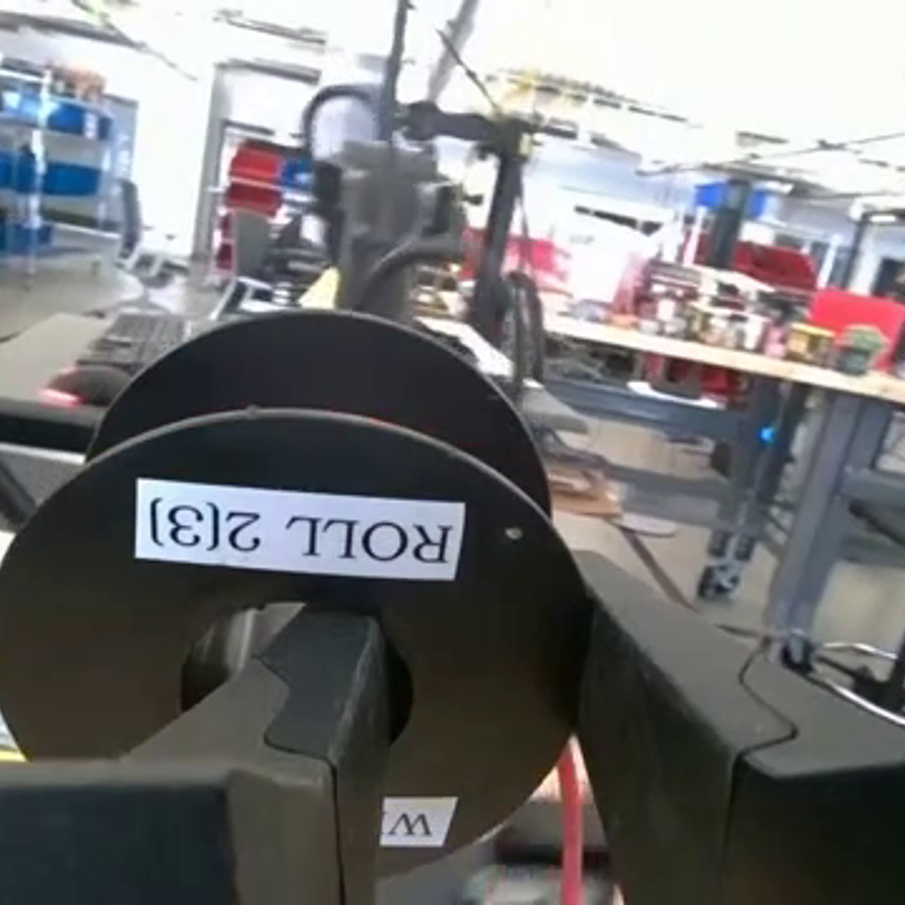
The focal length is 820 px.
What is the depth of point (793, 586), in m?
2.625
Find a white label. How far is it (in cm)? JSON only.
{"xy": [214, 526], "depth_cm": 9.0}
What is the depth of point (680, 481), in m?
3.236
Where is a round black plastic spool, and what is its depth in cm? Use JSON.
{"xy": [101, 614], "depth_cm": 9.4}
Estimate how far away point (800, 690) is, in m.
0.069
